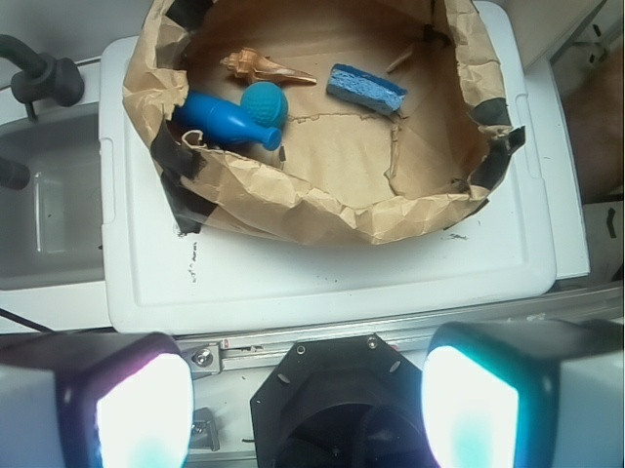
The tan seashell at (263,66) closer than 100 millimeters to the lens? Yes or no?
No
The glossy blue bottle at (226,121) closer than 190 millimeters to the lens? Yes or no?
No
which is nearer, the teal dimpled ball at (263,101) or point (161,60)
Point (161,60)
Estimate the camera's range to the blue sponge at (365,88). (Unit: mm)
278 millimeters
